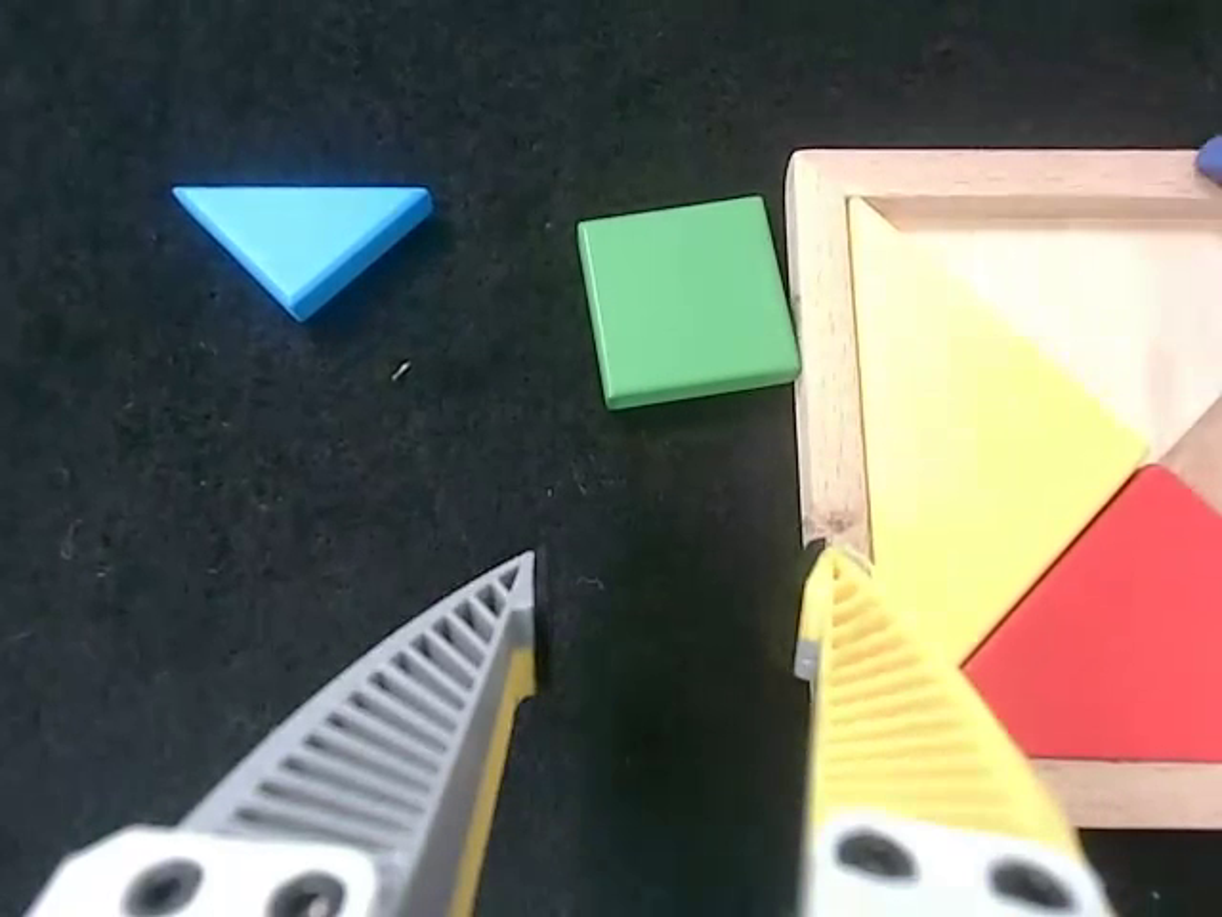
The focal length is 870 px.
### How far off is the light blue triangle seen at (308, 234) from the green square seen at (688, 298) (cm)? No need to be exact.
~7 cm.

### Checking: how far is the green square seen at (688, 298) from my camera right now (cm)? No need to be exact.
~16 cm.

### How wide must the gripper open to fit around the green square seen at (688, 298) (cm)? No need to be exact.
~4 cm.

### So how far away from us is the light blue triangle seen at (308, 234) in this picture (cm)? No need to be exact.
~16 cm.

